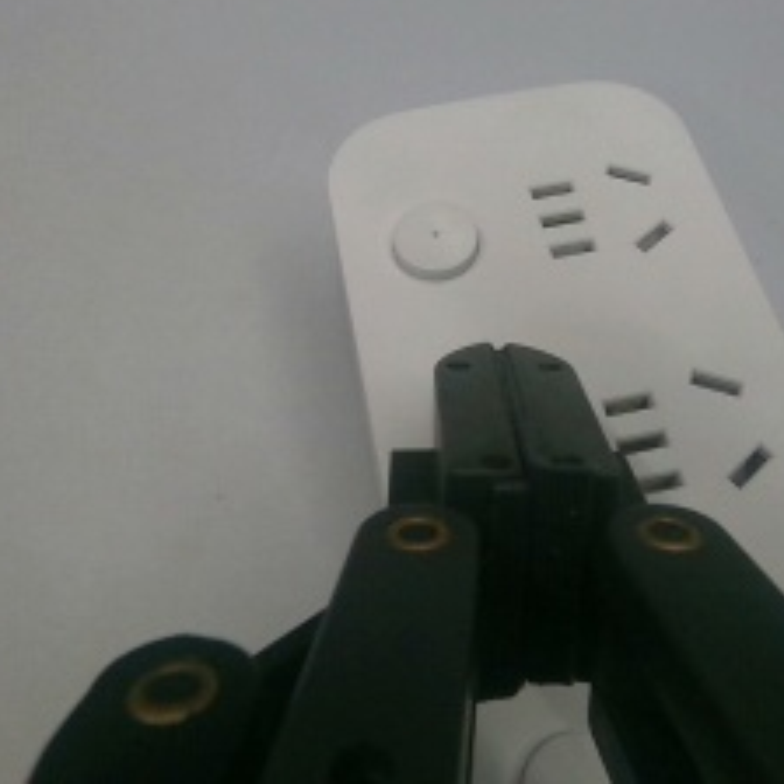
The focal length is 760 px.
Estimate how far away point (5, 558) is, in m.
0.138
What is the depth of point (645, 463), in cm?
11.1
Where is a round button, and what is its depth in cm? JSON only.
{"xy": [439, 243], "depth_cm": 12.8}
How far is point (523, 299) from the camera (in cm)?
12.4
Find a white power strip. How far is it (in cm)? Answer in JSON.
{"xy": [586, 295], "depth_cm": 12.4}
